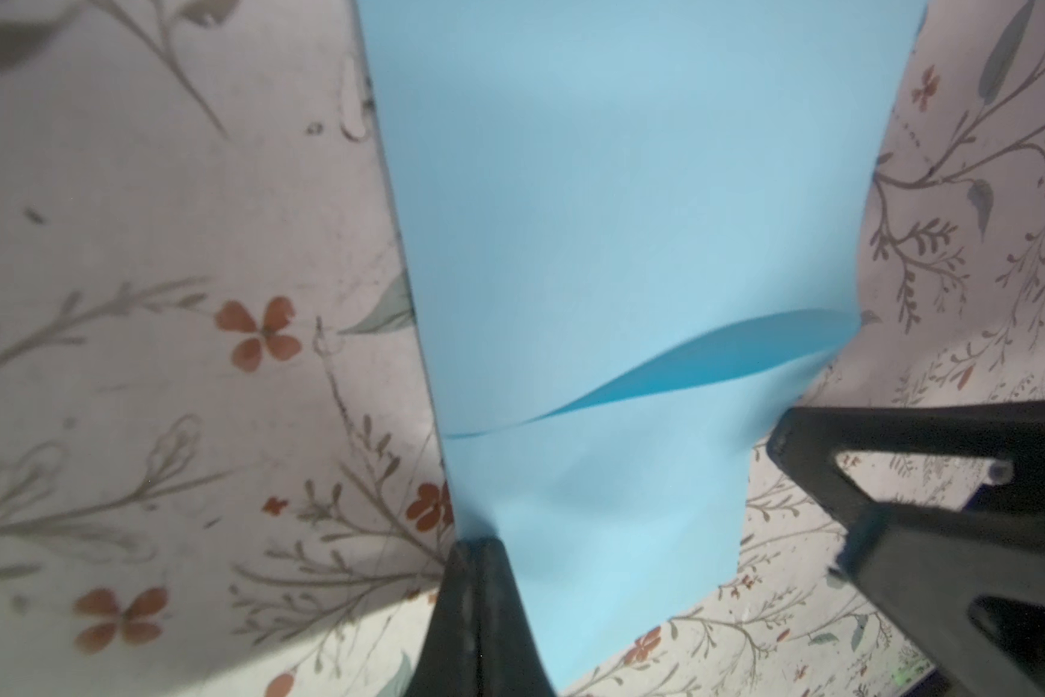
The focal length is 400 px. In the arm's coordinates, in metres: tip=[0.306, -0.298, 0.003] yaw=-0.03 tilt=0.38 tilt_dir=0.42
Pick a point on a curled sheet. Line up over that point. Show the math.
Curled sheet: pixel (632, 131)
Going straight down, the gripper lands at: (471, 552)
Offset right in the image: about 0.027 m
Offset up in the image: about 0.087 m
Image right, in the arm's axes = (cos(yaw), sin(yaw)) = (cos(-0.03), sin(-0.03)) = (1.000, -0.030)
Image up, in the arm's axes = (-sin(yaw), cos(yaw)) = (0.030, 1.000)
Move = offset right * image right + offset up * image up = 0.027 * (1.000, -0.030) + 0.087 * (0.030, 1.000) = (0.030, 0.086) m
Target = tip + move = (0.306, -0.298) + (0.030, 0.086) = (0.336, -0.212) m
Length of the move = sqrt(0.030^2 + 0.086^2) = 0.091 m
Lined up before the move (within 0.02 m)? 0.091 >= 0.02, so no
